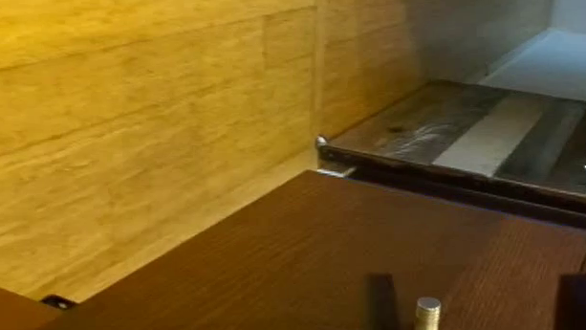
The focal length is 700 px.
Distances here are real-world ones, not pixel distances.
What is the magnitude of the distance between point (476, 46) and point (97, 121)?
2.580 meters

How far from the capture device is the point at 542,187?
190.6cm

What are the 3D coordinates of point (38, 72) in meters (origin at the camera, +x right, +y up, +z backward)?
(-0.418, 0.150, -1.225)

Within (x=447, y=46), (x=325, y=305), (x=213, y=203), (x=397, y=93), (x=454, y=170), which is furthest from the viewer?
(x=447, y=46)

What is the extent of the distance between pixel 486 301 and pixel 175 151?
1.263 metres

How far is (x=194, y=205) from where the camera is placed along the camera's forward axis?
1.678 meters

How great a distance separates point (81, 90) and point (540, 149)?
4.900 ft

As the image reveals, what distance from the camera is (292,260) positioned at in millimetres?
410

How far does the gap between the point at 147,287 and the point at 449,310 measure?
0.531 feet

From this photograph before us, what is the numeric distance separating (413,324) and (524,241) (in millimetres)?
130

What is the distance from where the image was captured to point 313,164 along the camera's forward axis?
218.9 cm

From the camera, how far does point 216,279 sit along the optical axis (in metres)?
0.388

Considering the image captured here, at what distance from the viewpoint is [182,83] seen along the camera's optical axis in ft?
5.123

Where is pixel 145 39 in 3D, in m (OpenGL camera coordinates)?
(-0.285, 0.241, -1.436)

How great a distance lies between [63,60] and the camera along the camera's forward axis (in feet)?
4.164

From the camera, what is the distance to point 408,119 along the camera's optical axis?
251.0 centimetres

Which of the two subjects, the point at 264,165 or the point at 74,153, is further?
the point at 264,165

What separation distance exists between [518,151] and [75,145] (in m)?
1.416

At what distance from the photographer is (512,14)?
4.011 metres

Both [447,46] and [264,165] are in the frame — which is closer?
[264,165]

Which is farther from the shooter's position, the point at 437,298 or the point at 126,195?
the point at 126,195

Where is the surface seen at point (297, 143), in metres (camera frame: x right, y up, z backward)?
(0.016, 0.062, -2.070)

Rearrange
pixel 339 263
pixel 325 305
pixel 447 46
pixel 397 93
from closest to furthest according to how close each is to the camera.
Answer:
pixel 325 305 → pixel 339 263 → pixel 397 93 → pixel 447 46
